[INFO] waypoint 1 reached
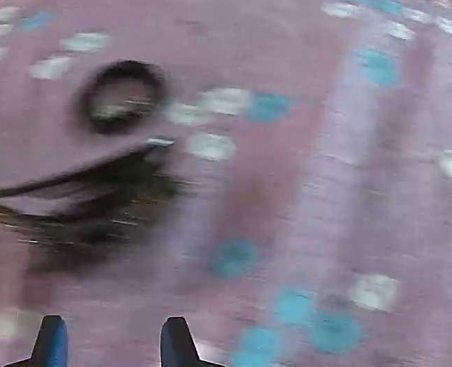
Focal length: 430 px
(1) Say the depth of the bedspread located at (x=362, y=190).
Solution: 0.219 m
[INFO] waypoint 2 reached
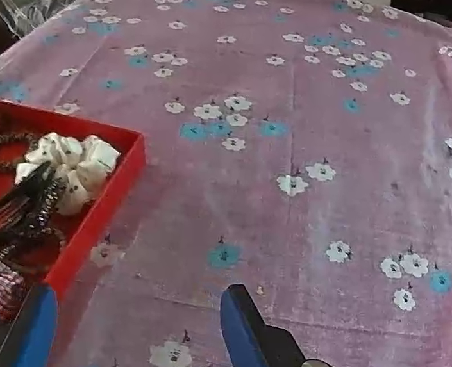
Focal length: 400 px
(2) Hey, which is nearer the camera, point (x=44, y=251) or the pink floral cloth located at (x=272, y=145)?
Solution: point (x=44, y=251)
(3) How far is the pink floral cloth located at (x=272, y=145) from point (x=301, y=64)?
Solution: 0.159 m
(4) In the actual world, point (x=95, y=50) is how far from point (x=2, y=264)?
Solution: 0.335 m
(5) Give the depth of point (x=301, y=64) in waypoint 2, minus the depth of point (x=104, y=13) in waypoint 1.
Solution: 0.164 m
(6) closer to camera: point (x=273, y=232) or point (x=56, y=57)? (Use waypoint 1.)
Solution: point (x=273, y=232)
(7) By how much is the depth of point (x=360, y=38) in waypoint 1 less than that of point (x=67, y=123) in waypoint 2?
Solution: 0.059 m
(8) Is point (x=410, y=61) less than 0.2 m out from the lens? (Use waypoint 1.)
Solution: no
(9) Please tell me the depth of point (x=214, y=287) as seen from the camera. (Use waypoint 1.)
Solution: 0.194 m
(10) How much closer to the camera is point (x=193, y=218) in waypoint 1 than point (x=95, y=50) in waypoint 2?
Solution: 0.266 m
